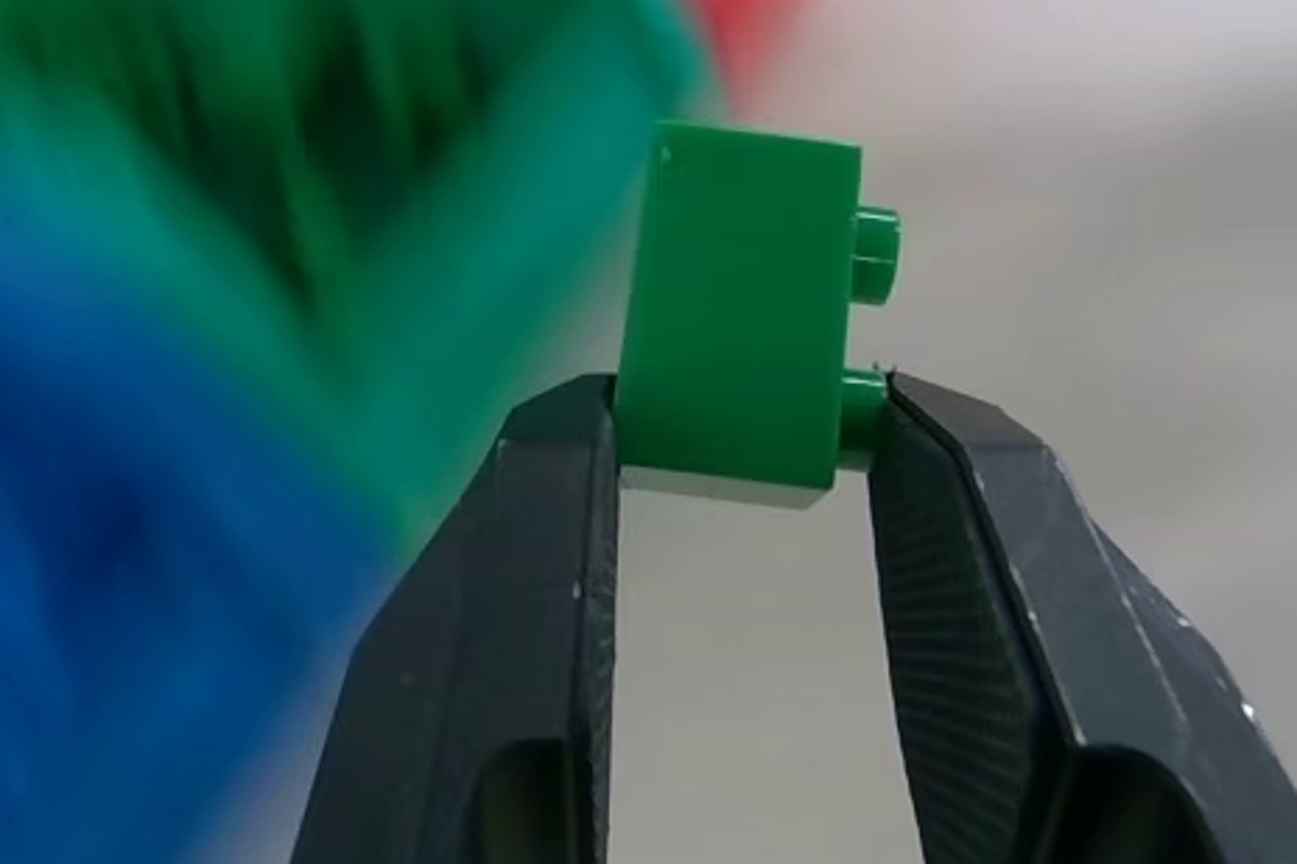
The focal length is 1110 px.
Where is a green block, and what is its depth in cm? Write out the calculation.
Location: (739, 353)
Edges: (735, 498), (783, 135)
Size in the image = sqrt((783 - 735)^2 + (498 - 135)^2) = 366 px
Real size: about 3.2 cm
Depth = focal length * real size / size in the image = 1110 * 3.2 / 366 = 9.7 cm
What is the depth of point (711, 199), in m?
0.096
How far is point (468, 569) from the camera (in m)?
0.068
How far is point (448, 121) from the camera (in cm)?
20.2
